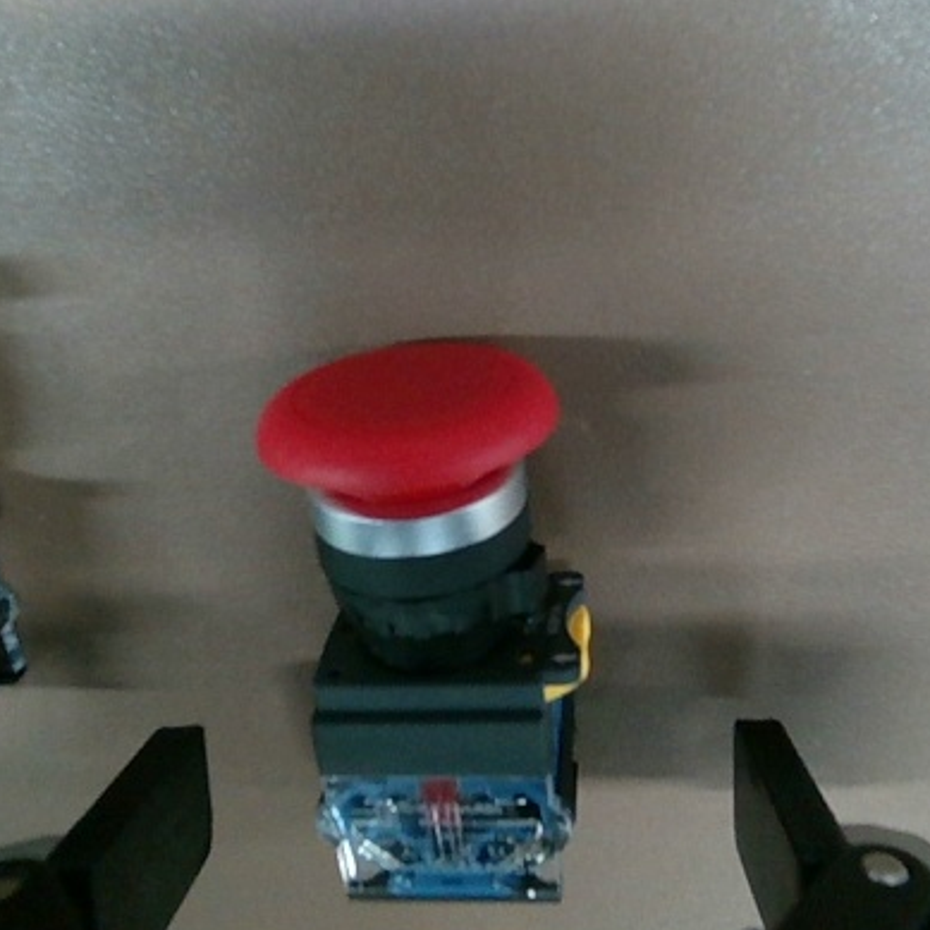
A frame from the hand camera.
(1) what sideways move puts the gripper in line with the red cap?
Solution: Left 0.4cm
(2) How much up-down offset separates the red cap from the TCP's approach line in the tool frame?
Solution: Up 6.2cm
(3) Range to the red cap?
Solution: 11.8cm
